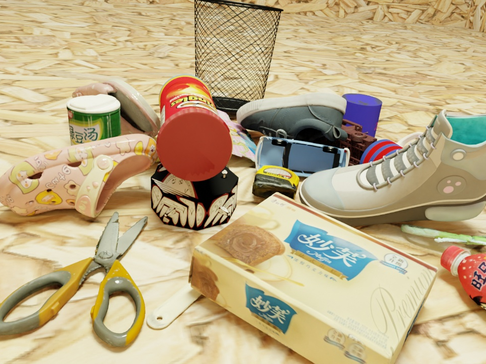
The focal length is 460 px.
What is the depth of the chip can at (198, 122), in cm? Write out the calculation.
Edge pixels: (194, 76), (194, 181)
Actual size parallel to the image plane ≈ 14.0 cm
Size in pixels = 181 - 76 = 105 px
Depth = focal length * actual size / size in pixels = 460 * 14.0 / 105 = 61.3 cm
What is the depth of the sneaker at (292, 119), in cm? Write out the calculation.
Edge pixels: (236, 119), (347, 133)
Actual size parallel to the image plane ≈ 19.6 cm
Size in pixels = sqrt((347 - 236)^2 + (133 - 119)^2) = 112 px
Depth = focal length * actual size / size in pixels = 460 * 19.6 / 112 = 80.5 cm
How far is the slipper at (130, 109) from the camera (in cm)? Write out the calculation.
Edge pixels: (90, 83), (157, 134)
Actual size parallel to the image plane ≈ 13.5 cm
Size in pixels = sqrt((157 - 90)^2 + (134 - 83)^2) = 84 px
Depth = focal length * actual size / size in pixels = 460 * 13.5 / 84 = 73.9 cm
